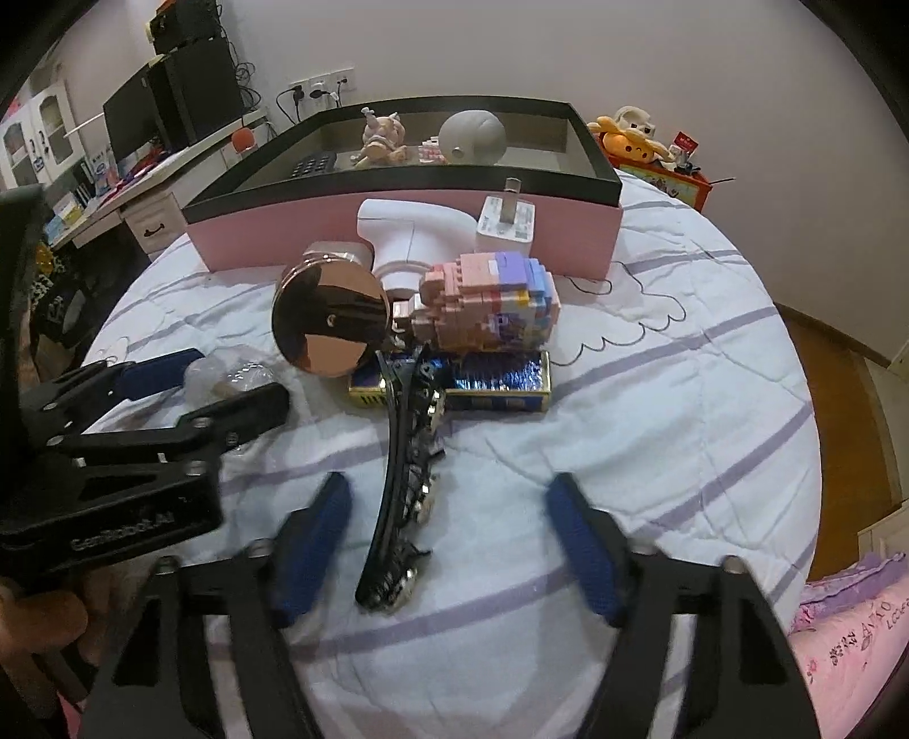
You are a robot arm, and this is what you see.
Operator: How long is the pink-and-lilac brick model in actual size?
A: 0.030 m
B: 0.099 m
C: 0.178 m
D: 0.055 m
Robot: D: 0.055 m
